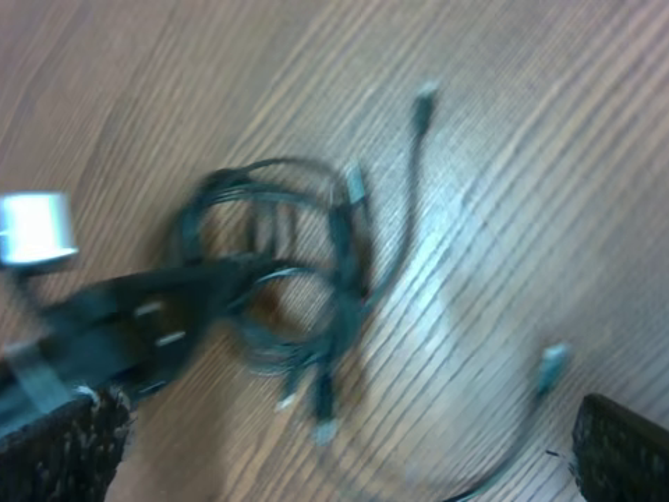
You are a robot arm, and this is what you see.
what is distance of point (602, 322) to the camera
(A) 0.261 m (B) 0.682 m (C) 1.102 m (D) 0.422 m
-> A
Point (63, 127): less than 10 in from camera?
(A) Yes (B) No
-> B
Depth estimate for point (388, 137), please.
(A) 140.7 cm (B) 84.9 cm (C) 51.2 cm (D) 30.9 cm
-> D
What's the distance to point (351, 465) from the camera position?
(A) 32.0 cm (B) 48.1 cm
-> A
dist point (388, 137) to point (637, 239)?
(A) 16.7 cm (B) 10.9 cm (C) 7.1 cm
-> A
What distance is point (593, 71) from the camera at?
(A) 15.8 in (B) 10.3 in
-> B
